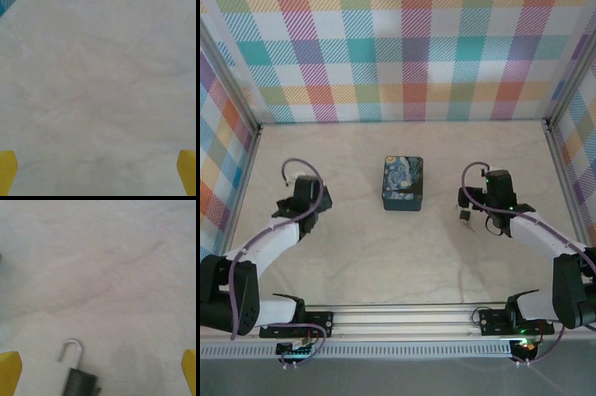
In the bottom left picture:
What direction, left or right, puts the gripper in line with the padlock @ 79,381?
Left
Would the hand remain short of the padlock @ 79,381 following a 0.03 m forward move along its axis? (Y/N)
Y
